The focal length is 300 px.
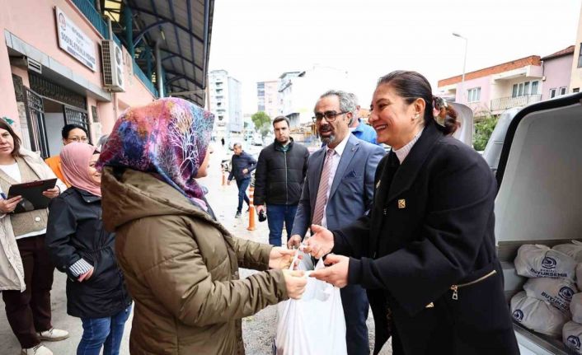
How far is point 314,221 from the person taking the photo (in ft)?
8.50

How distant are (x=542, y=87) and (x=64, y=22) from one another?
29.1 meters

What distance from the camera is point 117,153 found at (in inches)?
44.9

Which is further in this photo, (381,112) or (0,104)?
(0,104)

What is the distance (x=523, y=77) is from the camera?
23594mm

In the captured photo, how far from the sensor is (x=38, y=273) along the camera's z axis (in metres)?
2.62

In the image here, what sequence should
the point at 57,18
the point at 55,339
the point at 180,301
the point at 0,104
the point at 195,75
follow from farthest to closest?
the point at 195,75 → the point at 57,18 → the point at 0,104 → the point at 55,339 → the point at 180,301

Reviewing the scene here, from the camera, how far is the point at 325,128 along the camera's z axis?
8.20 ft

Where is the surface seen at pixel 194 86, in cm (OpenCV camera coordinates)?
(-862, -821, 2656)

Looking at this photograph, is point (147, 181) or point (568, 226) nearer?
point (147, 181)

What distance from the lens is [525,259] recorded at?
219 cm

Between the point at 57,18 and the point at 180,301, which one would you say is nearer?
the point at 180,301

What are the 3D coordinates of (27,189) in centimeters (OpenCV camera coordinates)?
(-208, 10, 234)

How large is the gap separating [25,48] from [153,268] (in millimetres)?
5080

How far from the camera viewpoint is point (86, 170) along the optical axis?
2008 millimetres

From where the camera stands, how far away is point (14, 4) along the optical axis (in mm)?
4062

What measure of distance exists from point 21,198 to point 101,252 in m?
1.00

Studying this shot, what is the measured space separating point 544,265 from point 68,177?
3.40 meters

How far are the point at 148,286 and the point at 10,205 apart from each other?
2.01 meters

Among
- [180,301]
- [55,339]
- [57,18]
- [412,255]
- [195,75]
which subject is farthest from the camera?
[195,75]

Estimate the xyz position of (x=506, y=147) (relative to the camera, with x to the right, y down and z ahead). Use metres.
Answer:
(1.47, -0.21, 2.01)

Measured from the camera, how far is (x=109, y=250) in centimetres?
202

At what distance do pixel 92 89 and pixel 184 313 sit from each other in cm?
821
